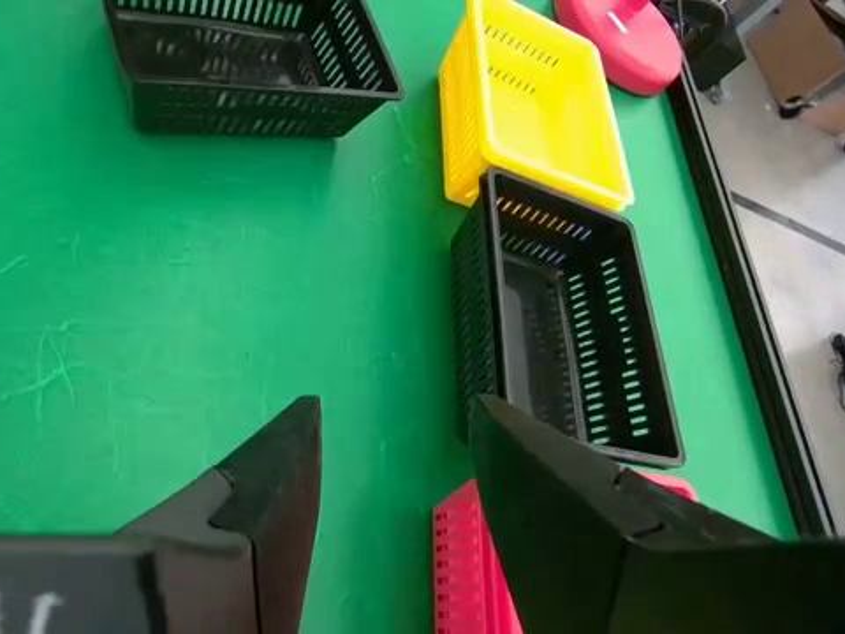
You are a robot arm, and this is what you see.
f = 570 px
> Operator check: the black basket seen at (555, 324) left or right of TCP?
right
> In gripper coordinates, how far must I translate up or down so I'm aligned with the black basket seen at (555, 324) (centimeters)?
down: 7.4
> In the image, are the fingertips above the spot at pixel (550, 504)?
yes
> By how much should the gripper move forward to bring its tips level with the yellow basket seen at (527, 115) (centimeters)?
36.1
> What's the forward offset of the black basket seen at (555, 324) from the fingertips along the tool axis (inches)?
9.4
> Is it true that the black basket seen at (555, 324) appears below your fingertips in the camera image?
no
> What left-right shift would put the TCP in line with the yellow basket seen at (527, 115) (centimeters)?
right: 12.8
